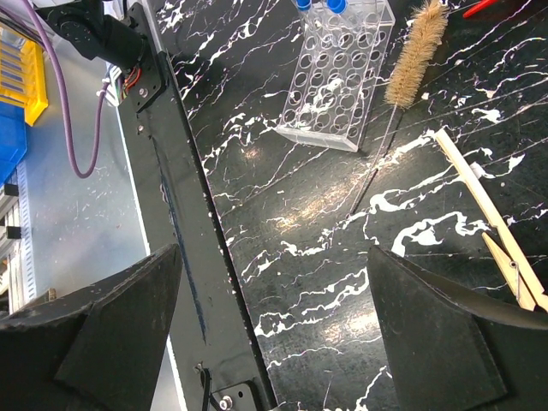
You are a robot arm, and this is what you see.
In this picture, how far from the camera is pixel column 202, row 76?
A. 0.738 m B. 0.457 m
B
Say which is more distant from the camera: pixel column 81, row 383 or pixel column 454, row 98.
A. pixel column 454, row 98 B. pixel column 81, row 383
A
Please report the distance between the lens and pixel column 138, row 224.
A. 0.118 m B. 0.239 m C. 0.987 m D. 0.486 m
D
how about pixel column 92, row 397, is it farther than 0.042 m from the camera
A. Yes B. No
A
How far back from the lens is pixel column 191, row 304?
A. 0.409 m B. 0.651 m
A
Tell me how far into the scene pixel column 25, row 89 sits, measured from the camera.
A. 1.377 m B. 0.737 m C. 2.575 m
B
